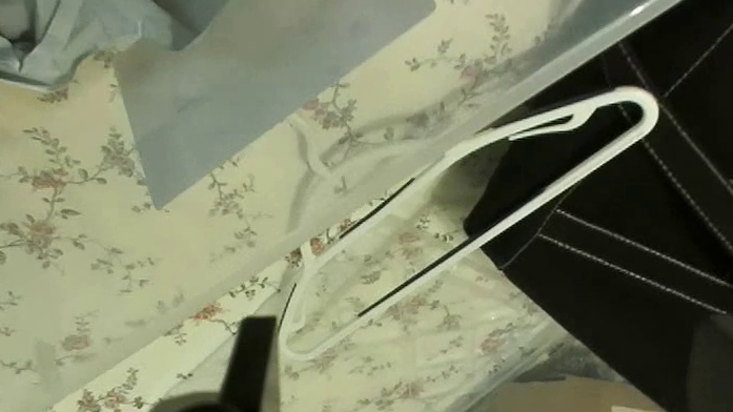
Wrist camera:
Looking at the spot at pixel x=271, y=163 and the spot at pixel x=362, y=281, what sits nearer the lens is the spot at pixel x=271, y=163.
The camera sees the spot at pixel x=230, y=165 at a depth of 618 mm.
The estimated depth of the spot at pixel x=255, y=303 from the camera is 755 mm.
